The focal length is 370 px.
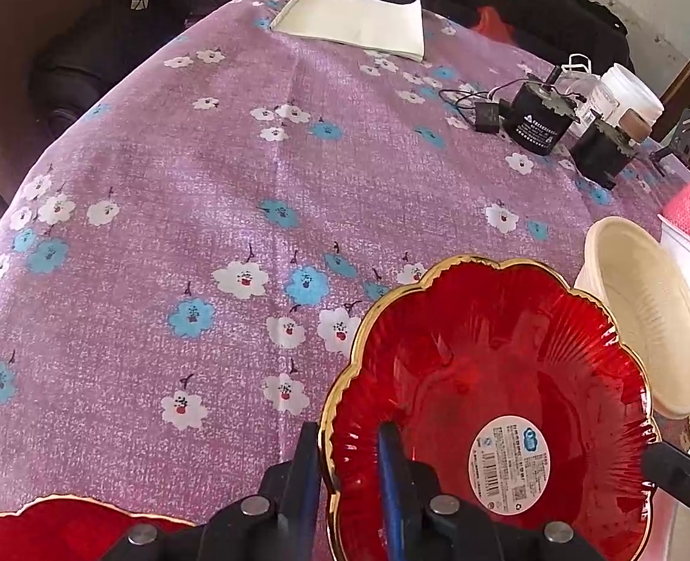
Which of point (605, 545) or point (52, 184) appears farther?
point (52, 184)

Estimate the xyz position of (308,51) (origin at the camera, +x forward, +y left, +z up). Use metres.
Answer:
(0.329, 0.037, 0.238)

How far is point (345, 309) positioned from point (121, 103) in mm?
247

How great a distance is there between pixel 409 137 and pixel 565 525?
0.27 m

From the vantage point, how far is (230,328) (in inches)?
6.77

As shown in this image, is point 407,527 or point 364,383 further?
point 364,383

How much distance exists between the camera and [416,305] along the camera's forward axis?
13.5 centimetres

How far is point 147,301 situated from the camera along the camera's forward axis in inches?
6.63

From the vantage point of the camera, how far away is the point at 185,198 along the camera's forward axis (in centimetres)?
20.3

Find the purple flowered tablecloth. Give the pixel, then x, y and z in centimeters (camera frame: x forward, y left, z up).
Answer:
(160,183), at (20.4, 11.2, 6.3)

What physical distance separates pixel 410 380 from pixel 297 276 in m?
0.09

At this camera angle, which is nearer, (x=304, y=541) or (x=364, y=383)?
(x=304, y=541)

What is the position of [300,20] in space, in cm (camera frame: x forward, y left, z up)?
(36.6, 5.3, 31.6)

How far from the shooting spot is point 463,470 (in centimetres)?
13.0

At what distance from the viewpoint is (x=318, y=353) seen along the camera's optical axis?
6.89 inches

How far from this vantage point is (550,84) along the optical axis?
0.27 metres

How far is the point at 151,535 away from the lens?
0.06 metres

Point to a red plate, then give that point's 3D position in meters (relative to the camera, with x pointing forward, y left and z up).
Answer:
(493, 406), at (0.146, -0.065, -0.053)

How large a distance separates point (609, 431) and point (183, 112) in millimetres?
339
